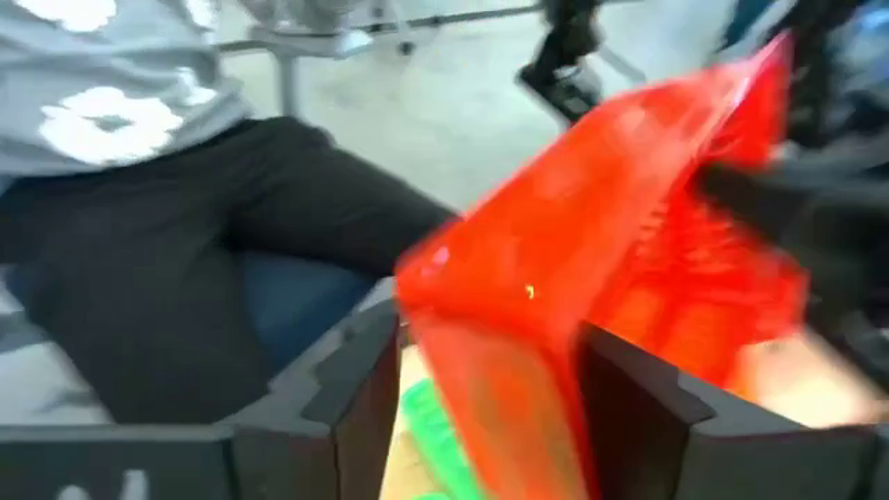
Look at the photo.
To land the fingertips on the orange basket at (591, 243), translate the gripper 22 millimetres to the right, 22 millimetres up and 1 millimetre back.
